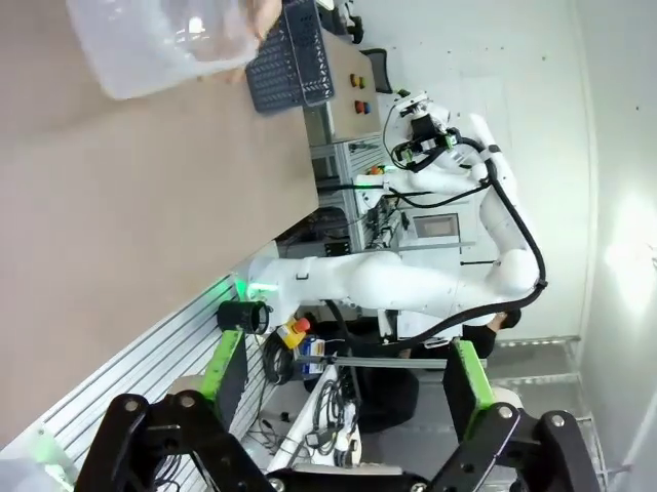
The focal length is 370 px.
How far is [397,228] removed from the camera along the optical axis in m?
2.522

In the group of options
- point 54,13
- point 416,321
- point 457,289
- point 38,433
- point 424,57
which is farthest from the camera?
point 424,57

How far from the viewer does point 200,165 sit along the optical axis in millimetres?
628

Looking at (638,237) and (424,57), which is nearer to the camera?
(638,237)

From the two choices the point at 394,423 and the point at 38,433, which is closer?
the point at 38,433

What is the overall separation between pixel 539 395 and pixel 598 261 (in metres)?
1.500

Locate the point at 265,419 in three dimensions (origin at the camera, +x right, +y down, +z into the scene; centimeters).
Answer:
(-18.7, 50.1, 101.9)

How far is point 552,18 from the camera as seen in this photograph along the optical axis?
2.712 meters

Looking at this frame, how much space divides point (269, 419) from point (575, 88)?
382.0 cm

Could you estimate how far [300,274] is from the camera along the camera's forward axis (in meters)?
0.925

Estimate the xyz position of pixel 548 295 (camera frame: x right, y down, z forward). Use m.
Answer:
(2.386, 0.482, 3.534)

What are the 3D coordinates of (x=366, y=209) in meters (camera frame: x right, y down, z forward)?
(0.218, -0.237, 2.096)

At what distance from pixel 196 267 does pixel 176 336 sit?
0.220 m

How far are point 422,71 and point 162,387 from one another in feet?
11.759

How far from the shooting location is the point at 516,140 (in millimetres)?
3214

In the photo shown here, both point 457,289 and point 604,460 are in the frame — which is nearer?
point 457,289

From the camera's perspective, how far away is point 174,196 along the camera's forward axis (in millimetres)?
564

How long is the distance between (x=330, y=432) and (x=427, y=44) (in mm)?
3501

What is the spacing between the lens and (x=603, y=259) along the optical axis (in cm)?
298.7

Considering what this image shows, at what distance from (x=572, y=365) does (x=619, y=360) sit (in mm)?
876

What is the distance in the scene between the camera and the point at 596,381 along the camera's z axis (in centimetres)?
292.2

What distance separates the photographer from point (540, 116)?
3.059m

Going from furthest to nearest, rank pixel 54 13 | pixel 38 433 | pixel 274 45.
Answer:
pixel 274 45 > pixel 38 433 > pixel 54 13
